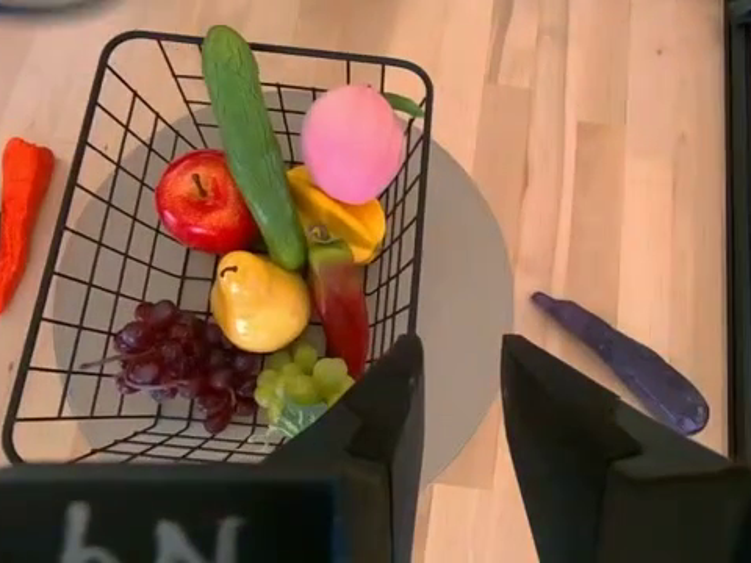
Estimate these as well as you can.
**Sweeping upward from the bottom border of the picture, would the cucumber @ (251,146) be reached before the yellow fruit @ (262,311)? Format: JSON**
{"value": "no"}

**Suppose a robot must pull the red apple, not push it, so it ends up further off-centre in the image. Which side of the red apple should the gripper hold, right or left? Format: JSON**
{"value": "left"}

